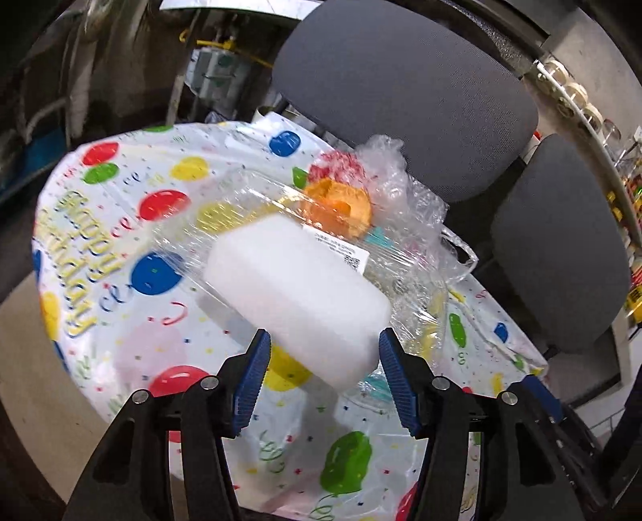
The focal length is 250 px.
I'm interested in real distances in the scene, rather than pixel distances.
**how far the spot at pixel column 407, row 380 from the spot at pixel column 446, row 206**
275 mm

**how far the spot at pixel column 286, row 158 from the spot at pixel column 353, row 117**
115 mm

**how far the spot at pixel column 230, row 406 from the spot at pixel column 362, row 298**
88 mm

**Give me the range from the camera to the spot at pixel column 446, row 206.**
284 mm

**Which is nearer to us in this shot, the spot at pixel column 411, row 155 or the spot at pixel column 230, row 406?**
the spot at pixel column 230, row 406

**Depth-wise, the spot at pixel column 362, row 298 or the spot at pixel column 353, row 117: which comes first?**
the spot at pixel column 362, row 298

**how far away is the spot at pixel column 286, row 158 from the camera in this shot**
336 mm

